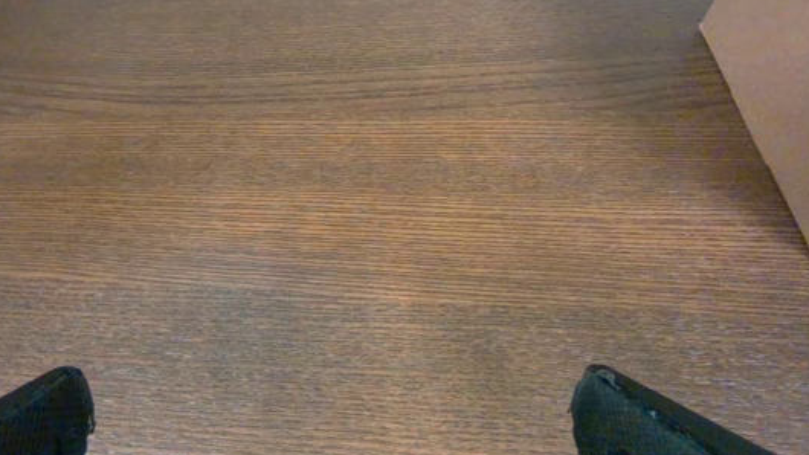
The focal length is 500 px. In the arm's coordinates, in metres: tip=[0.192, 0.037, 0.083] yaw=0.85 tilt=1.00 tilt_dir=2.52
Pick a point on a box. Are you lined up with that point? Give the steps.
Box: pixel (762, 25)
Spot straight below the gripper: (374, 446)
Gap right in the image: about 0.171 m
Gap up in the image: about 0.155 m
Image right, in the arm's axes = (cos(yaw), sin(yaw)) = (cos(0.85), sin(0.85)) = (0.660, 0.751)
Image up, in the arm's axes = (-sin(yaw), cos(yaw)) = (-0.751, 0.660)
Move = gap right * image right + gap up * image up = 0.171 * (0.660, 0.751) + 0.155 * (-0.751, 0.660) = (-0.004, 0.231) m
Target = tip + move = (0.192, 0.037) + (-0.004, 0.231) = (0.188, 0.268) m
Length of the move = sqrt((-0.004)^2 + 0.231^2) = 0.231 m
Lined up (within 0.02 m)? 0.231 >= 0.02, so no
